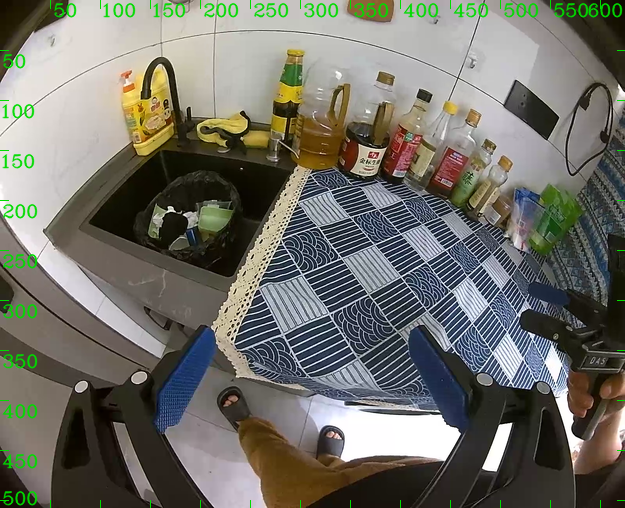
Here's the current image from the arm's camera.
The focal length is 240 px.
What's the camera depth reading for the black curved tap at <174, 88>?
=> I'd estimate 39.9 cm.
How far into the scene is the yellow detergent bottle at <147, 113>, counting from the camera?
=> The depth is 42.7 cm.
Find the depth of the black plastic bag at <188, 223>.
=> About 49.5 cm from the camera.
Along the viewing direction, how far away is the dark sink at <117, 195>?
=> Somewhere near 43.0 cm.
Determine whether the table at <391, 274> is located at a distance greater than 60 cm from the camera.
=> No.
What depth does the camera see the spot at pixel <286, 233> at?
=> Its depth is about 40.7 cm.
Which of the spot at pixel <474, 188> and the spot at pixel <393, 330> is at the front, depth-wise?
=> The spot at pixel <393, 330>, I think.
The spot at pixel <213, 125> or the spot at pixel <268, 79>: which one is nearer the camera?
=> Pretty sure it's the spot at pixel <268, 79>.
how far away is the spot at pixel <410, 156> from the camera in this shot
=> Approximately 48.2 cm.
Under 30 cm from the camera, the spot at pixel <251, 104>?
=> No.
